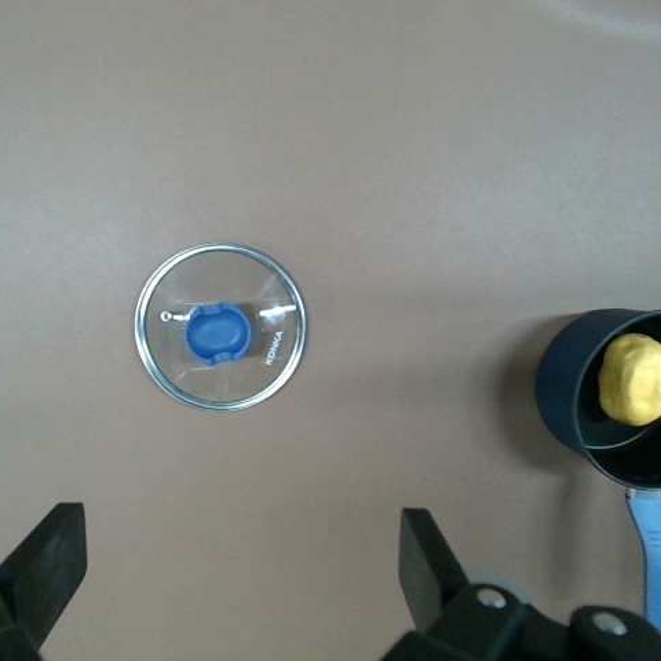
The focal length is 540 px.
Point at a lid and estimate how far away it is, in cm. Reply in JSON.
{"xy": [221, 329], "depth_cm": 48.8}
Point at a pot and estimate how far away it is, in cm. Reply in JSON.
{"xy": [570, 386], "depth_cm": 50.1}
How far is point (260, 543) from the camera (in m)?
0.586
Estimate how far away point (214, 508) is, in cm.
57.9
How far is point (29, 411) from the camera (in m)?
0.560
